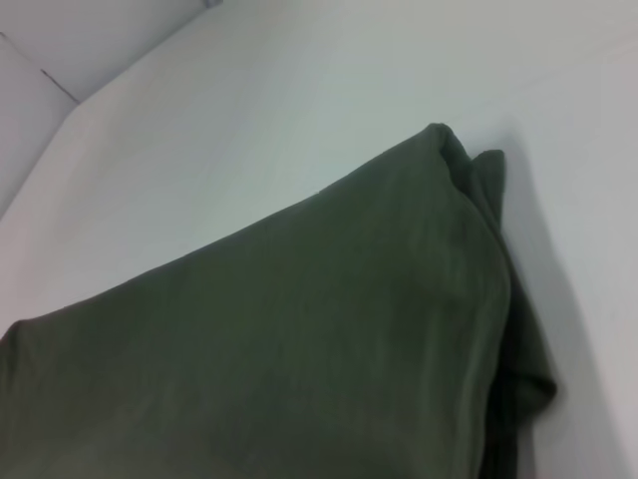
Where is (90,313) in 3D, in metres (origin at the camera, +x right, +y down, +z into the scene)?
(-0.213, 0.065, 0.553)

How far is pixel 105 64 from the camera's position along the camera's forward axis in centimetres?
109.9

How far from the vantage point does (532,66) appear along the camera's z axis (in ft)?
1.23

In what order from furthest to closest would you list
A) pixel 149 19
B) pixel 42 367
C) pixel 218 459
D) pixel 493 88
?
pixel 149 19 → pixel 42 367 → pixel 493 88 → pixel 218 459

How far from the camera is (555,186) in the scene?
0.30 meters

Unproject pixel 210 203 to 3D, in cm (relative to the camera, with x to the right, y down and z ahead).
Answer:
(-10.2, -3.5, 54.2)

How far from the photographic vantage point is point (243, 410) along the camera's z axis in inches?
13.07

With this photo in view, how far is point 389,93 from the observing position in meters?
0.47

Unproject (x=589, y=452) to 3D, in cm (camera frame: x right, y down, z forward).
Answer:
(9.4, 7.5, 21.8)

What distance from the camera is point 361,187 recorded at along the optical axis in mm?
365

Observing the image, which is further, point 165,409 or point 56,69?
point 56,69

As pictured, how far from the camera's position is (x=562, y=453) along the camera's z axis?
0.731ft

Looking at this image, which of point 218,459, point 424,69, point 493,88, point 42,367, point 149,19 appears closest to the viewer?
point 218,459

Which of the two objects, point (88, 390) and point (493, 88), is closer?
point (493, 88)

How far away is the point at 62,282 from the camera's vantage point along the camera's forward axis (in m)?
0.65

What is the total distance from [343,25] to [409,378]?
0.43m

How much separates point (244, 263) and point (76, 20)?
82.1 cm

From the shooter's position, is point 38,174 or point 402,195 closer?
point 402,195

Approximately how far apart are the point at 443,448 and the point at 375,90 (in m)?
0.31

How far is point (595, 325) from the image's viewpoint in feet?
0.80

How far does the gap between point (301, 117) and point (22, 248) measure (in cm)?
50.0

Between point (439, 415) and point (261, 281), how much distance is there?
172mm

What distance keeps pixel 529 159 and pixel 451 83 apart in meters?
0.12
